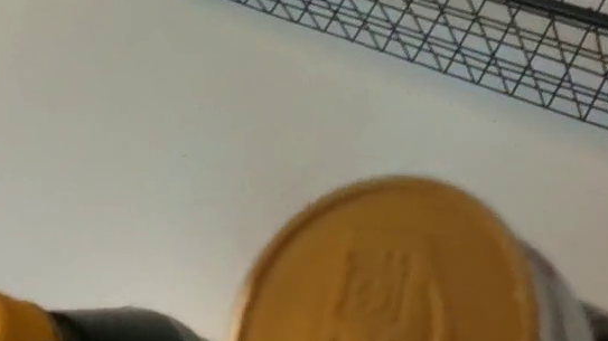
Where in the image can you see a gold-capped bottle? It may not be in the frame, in which case answer "unknown". (390, 333)
how far away is the spot at (165, 58) from the camera in this shot
No need to be exact. ~19 inches
